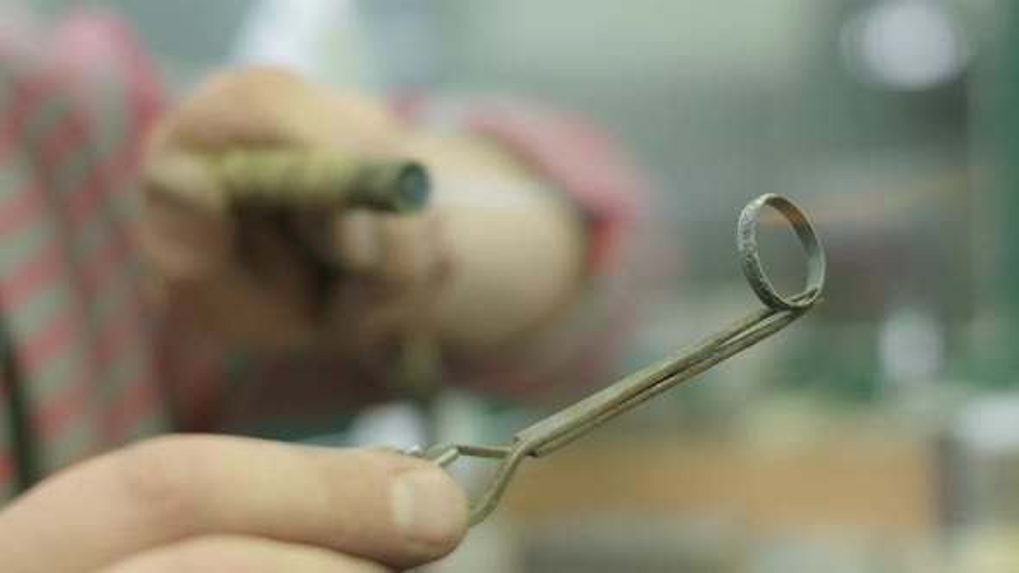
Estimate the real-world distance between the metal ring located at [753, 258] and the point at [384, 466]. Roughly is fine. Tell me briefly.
The distance is about 0.08 meters.
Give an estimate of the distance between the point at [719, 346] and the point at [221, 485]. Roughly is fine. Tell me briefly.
Estimated: 0.10 meters.
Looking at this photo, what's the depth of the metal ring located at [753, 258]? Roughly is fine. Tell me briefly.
Maybe 0.35 meters.
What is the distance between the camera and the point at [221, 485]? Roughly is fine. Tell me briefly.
Roughly 0.35 meters.
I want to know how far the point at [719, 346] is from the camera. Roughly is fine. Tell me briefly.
Depth: 0.35 meters.
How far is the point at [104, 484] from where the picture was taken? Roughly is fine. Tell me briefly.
About 0.35 meters from the camera.
